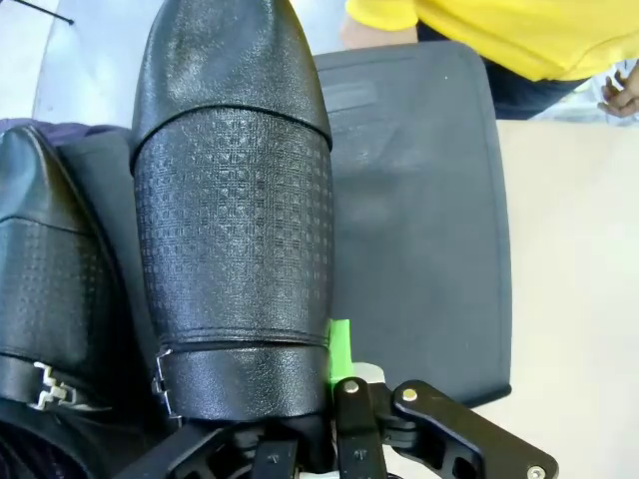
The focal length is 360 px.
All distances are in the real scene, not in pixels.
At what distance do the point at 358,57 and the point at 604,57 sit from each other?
0.35 m

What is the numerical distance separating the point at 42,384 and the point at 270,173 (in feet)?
0.52

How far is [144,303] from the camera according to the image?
20.3 cm

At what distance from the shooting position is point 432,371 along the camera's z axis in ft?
0.74

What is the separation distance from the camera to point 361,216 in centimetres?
20.2

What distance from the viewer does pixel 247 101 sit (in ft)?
0.32

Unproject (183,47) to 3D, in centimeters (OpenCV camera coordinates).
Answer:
(-4.5, -6.3, 9.8)

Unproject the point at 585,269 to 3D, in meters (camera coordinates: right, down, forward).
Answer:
(0.268, 0.026, 0.303)

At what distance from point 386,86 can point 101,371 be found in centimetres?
22.6

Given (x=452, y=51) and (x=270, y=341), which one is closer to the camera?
(x=270, y=341)

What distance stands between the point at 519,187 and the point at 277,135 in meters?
0.28

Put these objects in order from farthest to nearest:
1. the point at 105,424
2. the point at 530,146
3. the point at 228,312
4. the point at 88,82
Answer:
the point at 88,82 > the point at 530,146 > the point at 105,424 > the point at 228,312

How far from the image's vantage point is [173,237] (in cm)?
9.6

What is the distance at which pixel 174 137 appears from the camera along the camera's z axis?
97 millimetres

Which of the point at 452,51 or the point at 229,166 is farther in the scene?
the point at 452,51

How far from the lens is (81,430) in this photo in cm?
14.2

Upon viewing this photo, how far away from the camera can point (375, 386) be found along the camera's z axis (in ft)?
0.38

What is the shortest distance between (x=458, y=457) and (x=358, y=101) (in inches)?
6.82

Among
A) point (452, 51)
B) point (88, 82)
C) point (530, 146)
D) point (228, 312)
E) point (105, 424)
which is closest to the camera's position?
point (228, 312)

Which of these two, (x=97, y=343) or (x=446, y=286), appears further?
(x=446, y=286)

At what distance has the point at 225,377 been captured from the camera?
9.1 centimetres

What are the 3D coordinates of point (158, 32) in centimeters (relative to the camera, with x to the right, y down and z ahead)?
(-5.7, -7.3, 10.1)

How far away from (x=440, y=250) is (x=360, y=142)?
7.8 centimetres
